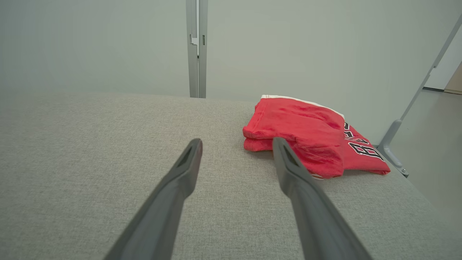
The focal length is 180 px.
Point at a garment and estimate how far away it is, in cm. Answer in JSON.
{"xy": [306, 134], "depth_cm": 24.6}
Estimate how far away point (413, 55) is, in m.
0.675
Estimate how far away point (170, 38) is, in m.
0.630
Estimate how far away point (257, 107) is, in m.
0.358
